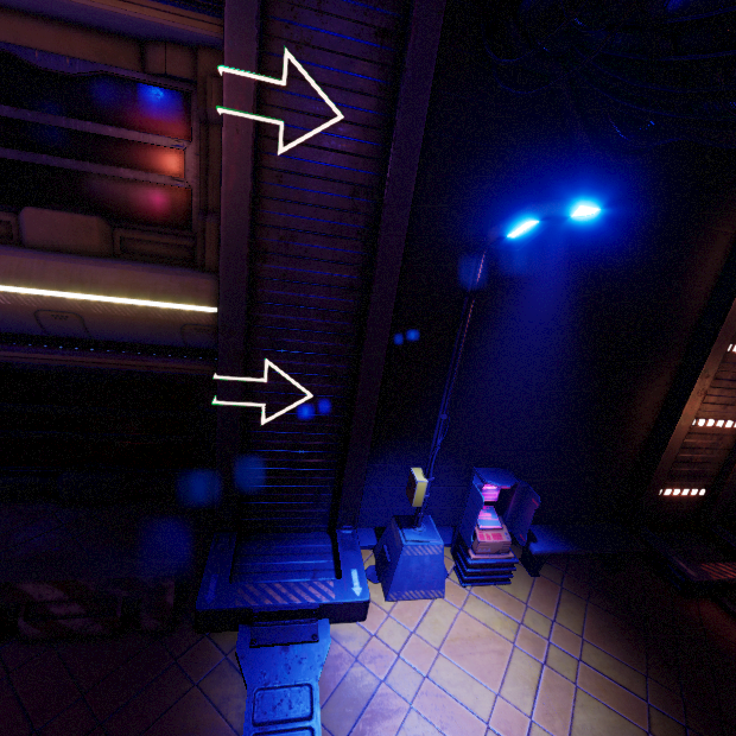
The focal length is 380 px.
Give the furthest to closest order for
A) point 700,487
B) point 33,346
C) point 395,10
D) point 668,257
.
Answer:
point 700,487, point 668,257, point 33,346, point 395,10

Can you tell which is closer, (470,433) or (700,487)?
(470,433)

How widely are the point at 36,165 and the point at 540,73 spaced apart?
7449mm

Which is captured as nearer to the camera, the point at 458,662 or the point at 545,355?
the point at 458,662

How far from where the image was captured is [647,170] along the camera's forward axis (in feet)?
20.2

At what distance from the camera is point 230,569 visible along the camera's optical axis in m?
5.91

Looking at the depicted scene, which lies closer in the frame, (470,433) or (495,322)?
(495,322)

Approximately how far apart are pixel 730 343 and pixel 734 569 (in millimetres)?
4528

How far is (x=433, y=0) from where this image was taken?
4.51 meters

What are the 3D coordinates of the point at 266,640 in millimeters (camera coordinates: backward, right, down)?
(-5240, -1403, 3764)

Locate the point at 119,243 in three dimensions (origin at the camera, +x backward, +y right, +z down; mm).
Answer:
(-6007, -3942, -1964)

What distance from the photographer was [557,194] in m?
6.01

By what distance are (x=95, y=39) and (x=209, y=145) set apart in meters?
1.89

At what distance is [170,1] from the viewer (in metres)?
4.67

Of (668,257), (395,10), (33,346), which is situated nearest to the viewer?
(395,10)

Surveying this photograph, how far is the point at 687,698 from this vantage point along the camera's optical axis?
553 centimetres

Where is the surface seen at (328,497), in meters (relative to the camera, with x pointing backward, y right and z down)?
(-6.99, -0.73, 2.39)

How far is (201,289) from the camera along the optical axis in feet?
18.4

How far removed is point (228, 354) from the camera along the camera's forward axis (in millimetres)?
5536

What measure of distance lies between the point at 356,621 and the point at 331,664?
2.34 feet

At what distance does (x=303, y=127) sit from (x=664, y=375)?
8056 mm

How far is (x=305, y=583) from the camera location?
587 cm

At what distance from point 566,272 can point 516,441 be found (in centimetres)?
330
